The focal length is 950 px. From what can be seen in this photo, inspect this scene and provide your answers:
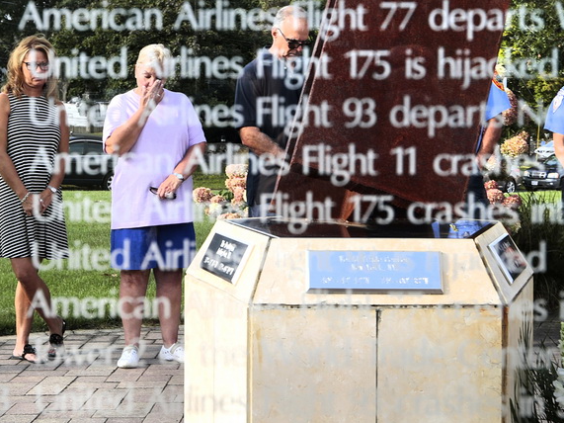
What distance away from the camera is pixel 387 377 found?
8.80 feet

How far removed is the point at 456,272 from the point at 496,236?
0.43m

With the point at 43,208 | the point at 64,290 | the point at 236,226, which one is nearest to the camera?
the point at 236,226

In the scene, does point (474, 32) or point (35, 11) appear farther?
point (35, 11)

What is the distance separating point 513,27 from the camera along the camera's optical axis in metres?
7.27

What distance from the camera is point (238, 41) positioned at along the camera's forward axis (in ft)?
20.6

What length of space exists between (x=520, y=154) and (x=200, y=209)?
8.14 ft

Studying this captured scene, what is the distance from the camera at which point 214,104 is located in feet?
20.1

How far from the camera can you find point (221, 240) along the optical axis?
10.4ft

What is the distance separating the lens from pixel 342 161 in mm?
3186

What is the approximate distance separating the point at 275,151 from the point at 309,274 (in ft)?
6.74

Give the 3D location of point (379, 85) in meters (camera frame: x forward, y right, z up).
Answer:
(3.07, 0.32, 0.41)

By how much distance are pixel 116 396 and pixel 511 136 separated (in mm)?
4186

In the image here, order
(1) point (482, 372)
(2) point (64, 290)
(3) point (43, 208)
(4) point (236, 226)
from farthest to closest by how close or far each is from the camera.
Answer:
(2) point (64, 290), (3) point (43, 208), (4) point (236, 226), (1) point (482, 372)

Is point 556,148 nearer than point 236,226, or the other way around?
point 236,226

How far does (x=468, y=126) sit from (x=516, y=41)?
14.6 ft

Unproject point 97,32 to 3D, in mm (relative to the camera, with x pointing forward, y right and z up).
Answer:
(6232, -1200, 1166)

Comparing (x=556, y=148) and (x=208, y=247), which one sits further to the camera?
(x=556, y=148)

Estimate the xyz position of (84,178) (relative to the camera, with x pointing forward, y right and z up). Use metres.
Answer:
(9.06, -1.86, 0.31)

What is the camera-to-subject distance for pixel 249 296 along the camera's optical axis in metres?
2.75

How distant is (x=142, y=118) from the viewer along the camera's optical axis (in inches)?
216

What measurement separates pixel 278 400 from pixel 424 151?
1.02m

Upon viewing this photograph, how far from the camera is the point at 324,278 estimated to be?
2742mm
